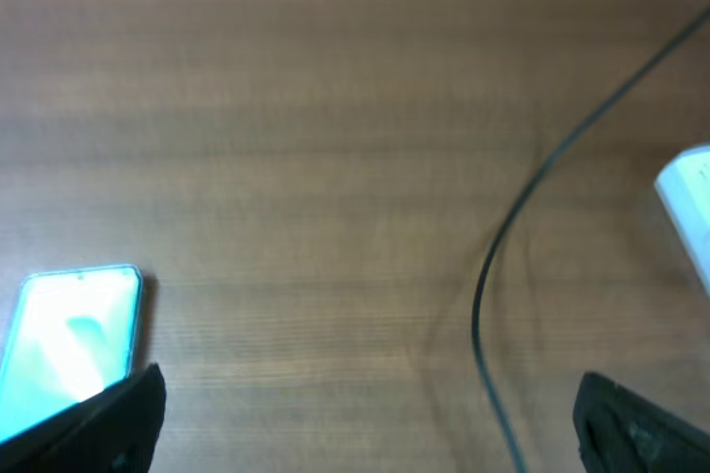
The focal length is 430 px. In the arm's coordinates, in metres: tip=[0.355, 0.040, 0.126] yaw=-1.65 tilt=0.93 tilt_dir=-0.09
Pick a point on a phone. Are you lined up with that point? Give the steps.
Phone: at (66, 360)
Where the gripper would land if lowered straight down: (366, 434)
Error right in the picture ≈ -0.158 m
Error up in the picture ≈ 0.032 m
Picture right, in the arm's axes = (cos(yaw), sin(yaw)) = (cos(-1.65), sin(-1.65)) = (-0.079, -0.997)
Picture up, in the arm's axes = (-sin(yaw), cos(yaw)) = (0.997, -0.079)
Move = error right · picture right + error up · picture up = -0.158 · (-0.079, -0.997) + 0.032 · (0.997, -0.079) = (0.044, 0.155) m
New position = tip + move = (0.355, 0.040) + (0.044, 0.155) = (0.399, 0.195) m
Length of the move = √(0.044² + 0.155²) = 0.161 m
Lined up (within 0.02 m)? 0.161 ≥ 0.02, so no
